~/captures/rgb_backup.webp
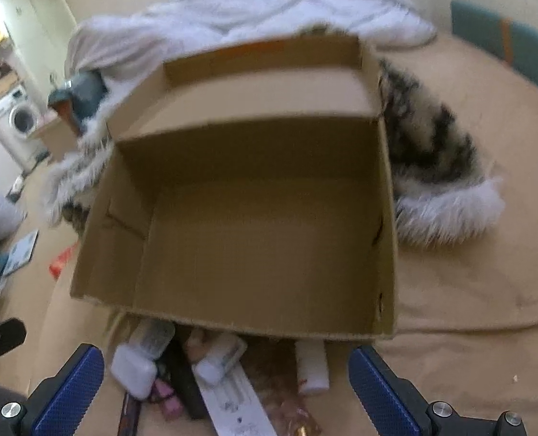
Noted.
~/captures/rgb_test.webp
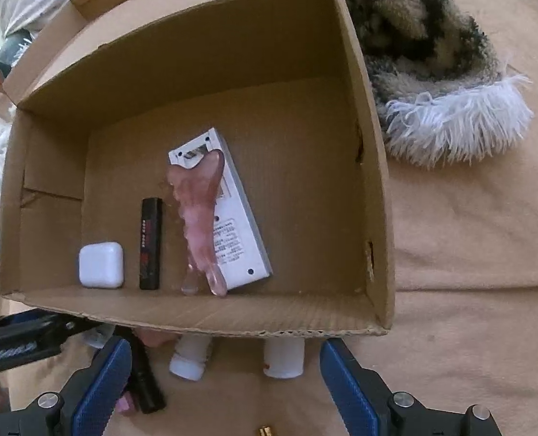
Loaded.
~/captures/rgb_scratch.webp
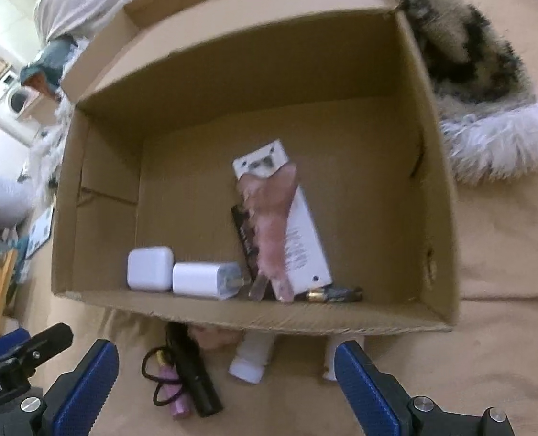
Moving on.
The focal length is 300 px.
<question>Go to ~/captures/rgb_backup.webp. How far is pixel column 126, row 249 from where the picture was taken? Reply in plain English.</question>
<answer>The camera is separated from pixel column 126, row 249 by 0.314 m.</answer>
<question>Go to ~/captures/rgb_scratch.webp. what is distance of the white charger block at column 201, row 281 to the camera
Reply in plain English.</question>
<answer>Along the camera's viewing axis, the white charger block at column 201, row 281 is 0.213 m out.</answer>
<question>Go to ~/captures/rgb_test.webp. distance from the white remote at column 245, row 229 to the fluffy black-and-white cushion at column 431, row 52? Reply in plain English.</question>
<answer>The fluffy black-and-white cushion at column 431, row 52 lies at a distance from the white remote at column 245, row 229 of about 0.235 m.</answer>
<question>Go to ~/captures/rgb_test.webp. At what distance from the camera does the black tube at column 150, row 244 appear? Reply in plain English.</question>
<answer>The image puts the black tube at column 150, row 244 at a depth of 0.233 m.</answer>
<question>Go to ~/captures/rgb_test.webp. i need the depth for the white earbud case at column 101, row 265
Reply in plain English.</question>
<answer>Relative to the camera, the white earbud case at column 101, row 265 sits at a depth of 0.233 m.</answer>
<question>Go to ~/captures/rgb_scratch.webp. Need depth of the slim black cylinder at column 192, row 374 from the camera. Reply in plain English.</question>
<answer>The distance between the lens and the slim black cylinder at column 192, row 374 is 0.197 m.</answer>
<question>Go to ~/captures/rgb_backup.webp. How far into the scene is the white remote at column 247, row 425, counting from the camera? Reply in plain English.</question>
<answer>The distance between the camera and the white remote at column 247, row 425 comes out to 0.191 m.</answer>
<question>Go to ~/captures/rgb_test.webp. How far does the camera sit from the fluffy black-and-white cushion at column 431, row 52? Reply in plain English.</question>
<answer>Measured from the camera, the fluffy black-and-white cushion at column 431, row 52 is 0.209 m away.</answer>
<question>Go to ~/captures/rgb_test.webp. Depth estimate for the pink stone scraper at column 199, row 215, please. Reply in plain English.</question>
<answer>The depth of the pink stone scraper at column 199, row 215 is 0.199 m.</answer>
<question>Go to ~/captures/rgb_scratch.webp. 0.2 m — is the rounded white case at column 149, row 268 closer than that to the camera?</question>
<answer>no</answer>
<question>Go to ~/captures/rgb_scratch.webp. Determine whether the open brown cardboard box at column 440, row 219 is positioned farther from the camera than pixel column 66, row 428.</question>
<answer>yes</answer>
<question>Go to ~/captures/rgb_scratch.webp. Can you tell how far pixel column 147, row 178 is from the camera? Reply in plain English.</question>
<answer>Pixel column 147, row 178 sits 0.304 m from the camera.</answer>
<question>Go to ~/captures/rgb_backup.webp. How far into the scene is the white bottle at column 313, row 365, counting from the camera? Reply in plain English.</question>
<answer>The white bottle at column 313, row 365 lies at roughly 0.222 m from the camera.</answer>
